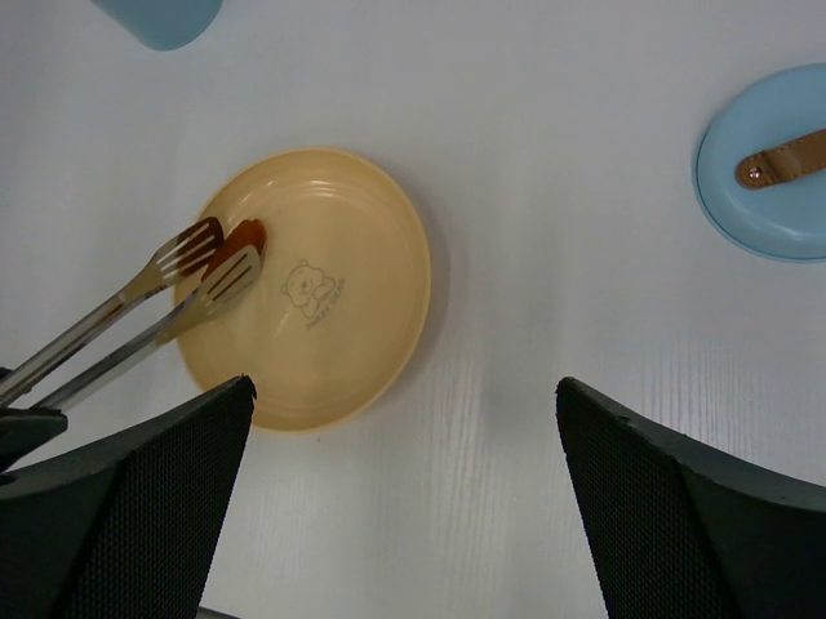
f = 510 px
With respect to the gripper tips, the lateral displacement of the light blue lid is 19.9 centimeters right.
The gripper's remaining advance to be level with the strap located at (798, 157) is 14.2 centimeters.
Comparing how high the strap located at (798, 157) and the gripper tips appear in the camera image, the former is higher.
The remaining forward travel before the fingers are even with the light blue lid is 12.7 centimeters.
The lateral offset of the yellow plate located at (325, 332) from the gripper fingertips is 5.7 centimeters left.
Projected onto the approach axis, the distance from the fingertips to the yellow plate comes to 13.9 centimeters.
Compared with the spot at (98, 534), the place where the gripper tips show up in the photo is higher.
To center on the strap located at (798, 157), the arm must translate right.
